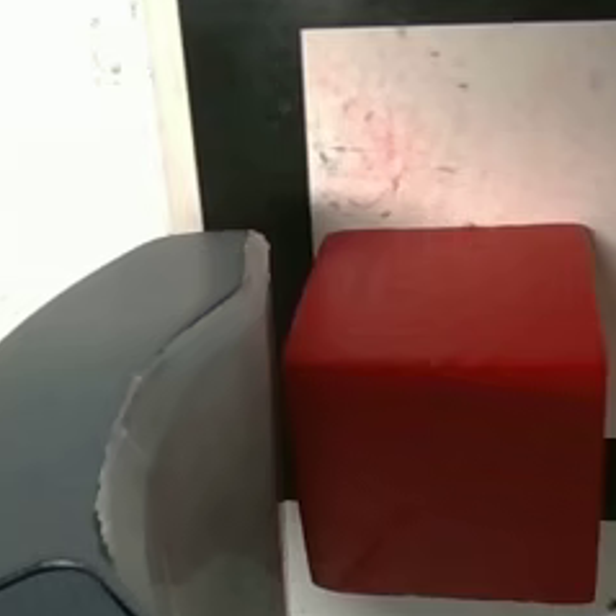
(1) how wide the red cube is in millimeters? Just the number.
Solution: 39
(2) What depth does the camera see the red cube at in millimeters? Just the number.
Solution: 123
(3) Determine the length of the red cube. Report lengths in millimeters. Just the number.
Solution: 54
